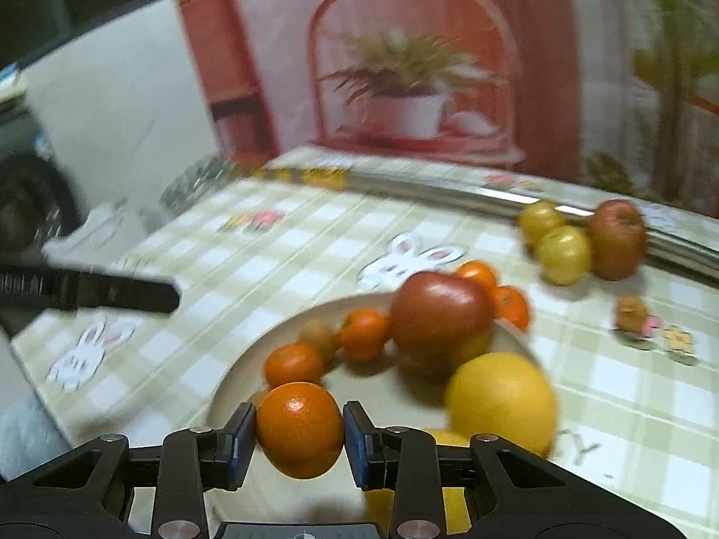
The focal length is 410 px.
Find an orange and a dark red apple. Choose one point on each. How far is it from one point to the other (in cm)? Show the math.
Orange: at (298, 423), depth: about 11.9 cm
Dark red apple: at (616, 226), depth: about 25.0 cm
Offset in the image plane: about 27.3 cm
Depth offset = 25.0 - 11.9 = 13.1 cm
Distance = sqrt(offset in the image plane^2 + depth offset^2) = sqrt(27.3^2 + 13.1^2) = 30.3 cm
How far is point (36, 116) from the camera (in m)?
1.195
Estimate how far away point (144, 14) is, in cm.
104.2
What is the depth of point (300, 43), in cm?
70.4
